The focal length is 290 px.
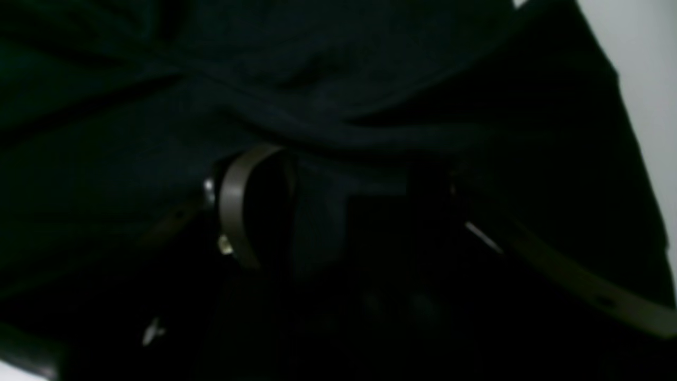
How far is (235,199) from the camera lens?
74mm

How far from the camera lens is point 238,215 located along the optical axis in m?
0.074

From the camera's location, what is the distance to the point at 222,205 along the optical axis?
0.244 ft

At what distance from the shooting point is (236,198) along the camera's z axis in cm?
7.4

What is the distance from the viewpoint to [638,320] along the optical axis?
0.045 m

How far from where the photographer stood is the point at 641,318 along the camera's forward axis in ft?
0.150

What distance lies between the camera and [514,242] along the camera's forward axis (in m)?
0.064
